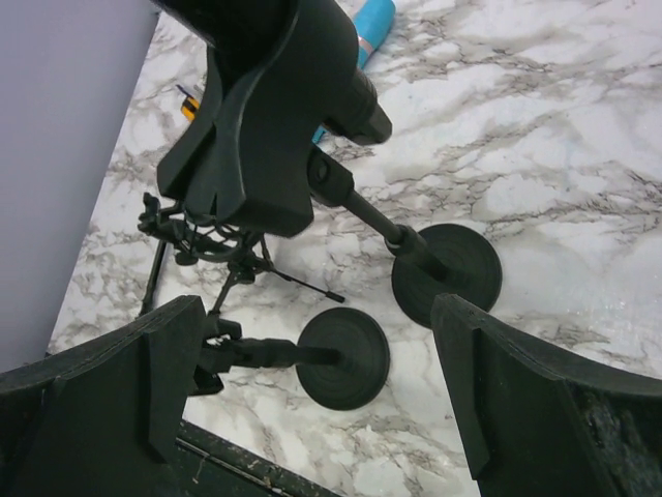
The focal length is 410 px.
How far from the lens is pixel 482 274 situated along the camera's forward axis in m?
0.39

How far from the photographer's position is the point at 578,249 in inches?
14.52

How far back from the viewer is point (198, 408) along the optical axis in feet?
1.72

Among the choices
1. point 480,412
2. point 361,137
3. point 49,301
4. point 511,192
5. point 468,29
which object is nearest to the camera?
point 480,412

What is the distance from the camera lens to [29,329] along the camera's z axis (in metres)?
0.72

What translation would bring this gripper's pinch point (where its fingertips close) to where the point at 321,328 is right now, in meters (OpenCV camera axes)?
(-0.008, 0.067, 0.305)

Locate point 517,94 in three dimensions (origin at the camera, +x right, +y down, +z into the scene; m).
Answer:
(0.197, -0.167, 0.432)

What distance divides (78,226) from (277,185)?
77.9 cm

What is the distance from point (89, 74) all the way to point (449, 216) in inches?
28.94

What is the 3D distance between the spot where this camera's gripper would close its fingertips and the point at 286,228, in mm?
31

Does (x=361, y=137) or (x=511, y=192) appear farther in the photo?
(x=511, y=192)

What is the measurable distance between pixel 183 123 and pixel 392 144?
1.290 feet

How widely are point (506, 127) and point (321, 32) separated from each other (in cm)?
34.7

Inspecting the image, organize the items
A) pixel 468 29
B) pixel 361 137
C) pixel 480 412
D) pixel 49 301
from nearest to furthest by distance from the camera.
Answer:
1. pixel 480 412
2. pixel 361 137
3. pixel 468 29
4. pixel 49 301

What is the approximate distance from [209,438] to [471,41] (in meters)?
0.58

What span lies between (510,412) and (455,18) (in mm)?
527

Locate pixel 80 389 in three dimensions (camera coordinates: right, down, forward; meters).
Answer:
(-0.048, 0.026, 0.076)

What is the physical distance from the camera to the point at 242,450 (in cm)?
48.0

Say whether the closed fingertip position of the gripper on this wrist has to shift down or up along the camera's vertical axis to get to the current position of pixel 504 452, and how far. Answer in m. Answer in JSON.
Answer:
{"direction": "down", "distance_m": 0.025}

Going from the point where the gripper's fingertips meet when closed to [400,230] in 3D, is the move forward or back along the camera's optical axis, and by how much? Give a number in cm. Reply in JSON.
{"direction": "forward", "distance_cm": 13.6}

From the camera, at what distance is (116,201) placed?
723 mm

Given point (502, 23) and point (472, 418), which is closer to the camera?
point (472, 418)

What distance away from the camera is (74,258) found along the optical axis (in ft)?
2.53

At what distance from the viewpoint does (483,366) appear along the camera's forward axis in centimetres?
10.1

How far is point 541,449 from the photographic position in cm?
7.3

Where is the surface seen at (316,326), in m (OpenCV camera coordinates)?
(-0.020, 0.085, 0.458)
